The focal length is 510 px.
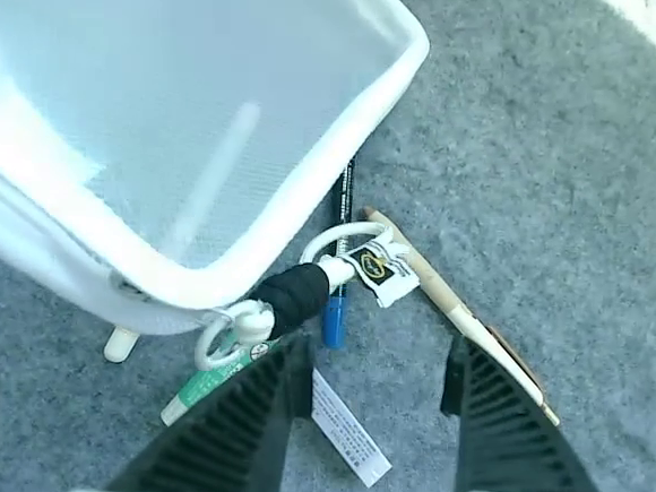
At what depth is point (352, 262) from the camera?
0.235 m

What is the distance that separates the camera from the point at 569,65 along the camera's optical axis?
27.9cm

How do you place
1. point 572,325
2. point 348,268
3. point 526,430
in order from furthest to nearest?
point 572,325 → point 348,268 → point 526,430

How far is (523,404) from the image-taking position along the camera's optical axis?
10.0 centimetres

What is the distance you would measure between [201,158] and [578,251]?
0.674 feet

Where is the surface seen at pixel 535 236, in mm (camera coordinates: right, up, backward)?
(110, 5, -266)

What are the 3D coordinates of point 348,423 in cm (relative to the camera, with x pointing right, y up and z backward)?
(1.0, -8.3, -23.7)

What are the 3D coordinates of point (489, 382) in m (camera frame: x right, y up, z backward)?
(0.034, -0.029, -0.107)

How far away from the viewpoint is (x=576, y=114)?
0.275 metres

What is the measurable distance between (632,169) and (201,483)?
0.278 meters

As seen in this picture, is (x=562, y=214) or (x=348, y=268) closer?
(x=348, y=268)

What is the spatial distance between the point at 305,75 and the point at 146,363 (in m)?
0.165

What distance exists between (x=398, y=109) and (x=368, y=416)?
0.528ft

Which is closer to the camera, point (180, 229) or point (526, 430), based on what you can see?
point (526, 430)

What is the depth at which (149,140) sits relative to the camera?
281mm

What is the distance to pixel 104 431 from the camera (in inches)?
9.85

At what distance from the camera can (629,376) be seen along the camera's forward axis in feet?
0.848

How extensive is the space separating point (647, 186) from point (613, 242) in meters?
0.038

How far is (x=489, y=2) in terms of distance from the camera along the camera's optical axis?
0.282 metres

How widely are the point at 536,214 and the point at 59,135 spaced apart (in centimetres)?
25.6

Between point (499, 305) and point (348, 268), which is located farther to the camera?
point (499, 305)

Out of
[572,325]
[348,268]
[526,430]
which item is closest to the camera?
[526,430]

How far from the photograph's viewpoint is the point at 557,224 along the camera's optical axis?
0.268 meters
